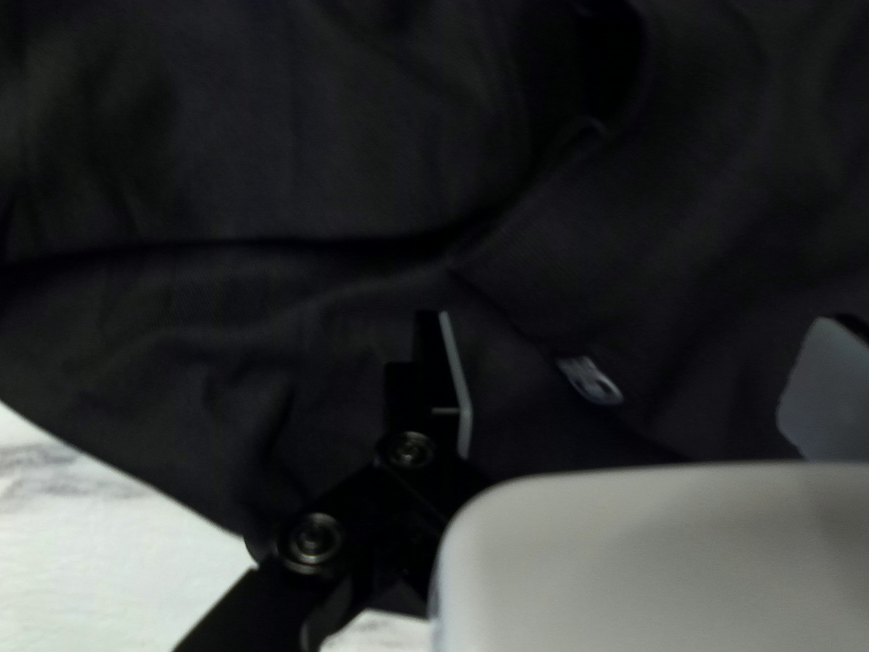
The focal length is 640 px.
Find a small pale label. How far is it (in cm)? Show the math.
Pixel: (592, 378)
Endpoints: (566, 357), (614, 406)
Apparent size = √((614 - 566)² + (406 - 357)²) = 69 px
Actual size ≈ 2.1 cm
Distance = focal length × actual size / apparent size = 640 × 2.1 / 69 = 19.5 cm
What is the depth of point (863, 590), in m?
0.063
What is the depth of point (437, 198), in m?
0.168
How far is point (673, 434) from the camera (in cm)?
19.4
